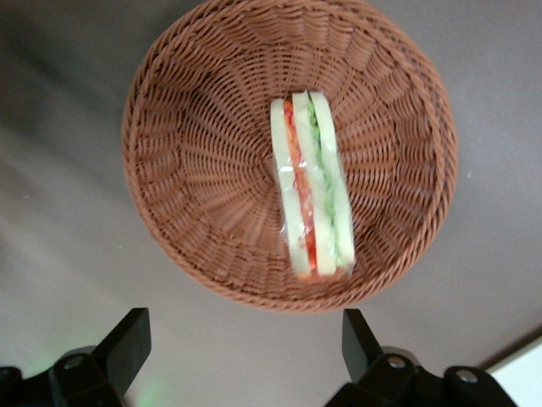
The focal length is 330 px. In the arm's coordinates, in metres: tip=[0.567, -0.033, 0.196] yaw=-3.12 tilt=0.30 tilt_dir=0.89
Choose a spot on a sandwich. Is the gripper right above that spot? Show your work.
Sandwich: pixel (317, 209)
Going straight down, the gripper lands at: (297, 185)
Error right in the picture ≈ 0.027 m
Error up in the picture ≈ 0.017 m (measured in the arm's xy plane; from this camera angle, the point appears below the landing spot)
Picture right, in the arm's axes = (cos(yaw), sin(yaw)) = (cos(-3.12), sin(-3.12)) = (-1.000, -0.022)
Picture up, in the arm's axes = (-sin(yaw), cos(yaw)) = (0.022, -1.000)
Move = error right * picture right + error up * picture up = 0.027 * (-1.000, -0.022) + 0.017 * (0.022, -1.000) = (-0.027, -0.018) m
Target = tip + move = (0.567, -0.033) + (-0.027, -0.018) = (0.540, -0.051) m
Distance to move = sqrt((-0.027)^2 + (-0.018)^2) = 0.032 m
Lined up (within 0.02 m)? 0.032 >= 0.02, so no
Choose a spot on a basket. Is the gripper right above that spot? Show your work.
Basket: pixel (198, 154)
Going straight down, the gripper lands at: (297, 185)
Error right in the picture ≈ -0.100 m
Error up in the picture ≈ 0.033 m
Picture right, in the arm's axes = (cos(yaw), sin(yaw)) = (cos(-3.12), sin(-3.12)) = (-1.000, -0.022)
Picture up, in the arm's axes = (-sin(yaw), cos(yaw)) = (0.022, -1.000)
Move = error right * picture right + error up * picture up = -0.100 * (-1.000, -0.022) + 0.033 * (0.022, -1.000) = (0.101, -0.031) m
Target = tip + move = (0.567, -0.033) + (0.101, -0.031) = (0.668, -0.064) m
Distance to move = sqrt(0.101^2 + (-0.031)^2) = 0.106 m
Lined up (within 0.02 m)? 0.106 >= 0.02, so no
